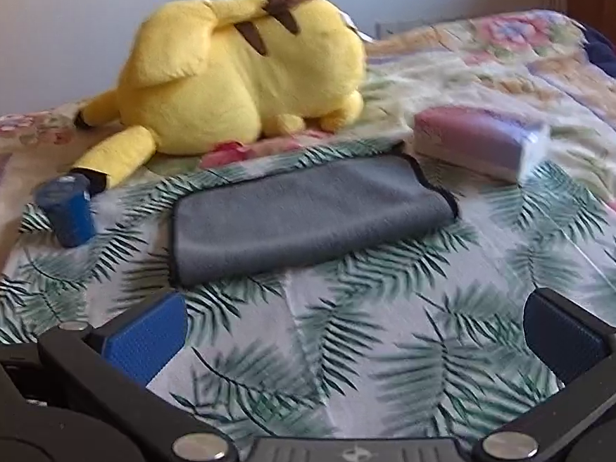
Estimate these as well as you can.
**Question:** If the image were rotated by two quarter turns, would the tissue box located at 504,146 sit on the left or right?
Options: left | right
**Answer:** left

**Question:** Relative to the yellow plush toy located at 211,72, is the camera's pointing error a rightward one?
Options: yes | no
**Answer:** yes

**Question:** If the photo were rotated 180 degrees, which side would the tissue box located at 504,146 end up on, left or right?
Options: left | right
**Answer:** left

